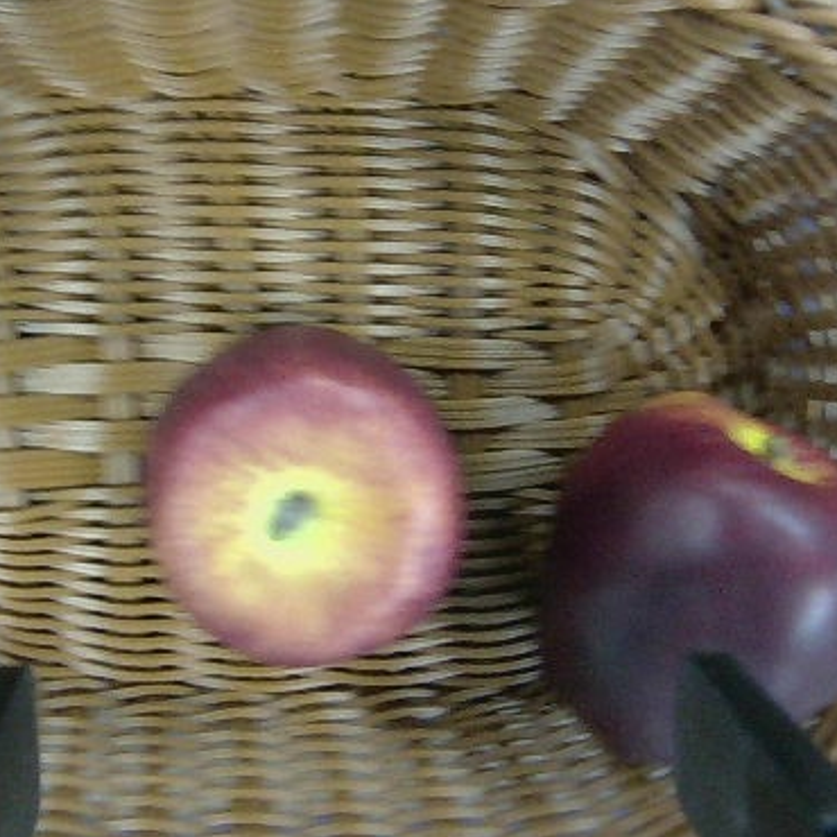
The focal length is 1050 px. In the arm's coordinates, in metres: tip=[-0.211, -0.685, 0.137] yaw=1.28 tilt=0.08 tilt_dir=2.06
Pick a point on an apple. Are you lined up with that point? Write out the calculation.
Apple: at (304, 482)
Where the gripper would land: (310, 556)
Error right in the image: about -0.001 m
Error up in the image: about 0.016 m
Image right, in the arm's axes = (cos(yaw), sin(yaw)) = (cos(1.28), sin(1.28)) = (0.287, 0.958)
Image up, in the arm's axes = (-sin(yaw), cos(yaw)) = (-0.958, 0.287)
Move = error right * image right + error up * image up = -0.001 * (0.287, 0.958) + 0.016 * (-0.958, 0.287) = (-0.016, 0.004) m
Goal = tip + move = (-0.211, -0.685) + (-0.016, 0.004) = (-0.227, -0.681) m
Distance to move = sqrt((-0.016)^2 + 0.004^2) = 0.016 m
Lined up (within 0.02 m)? 0.016 < 0.02, so yes
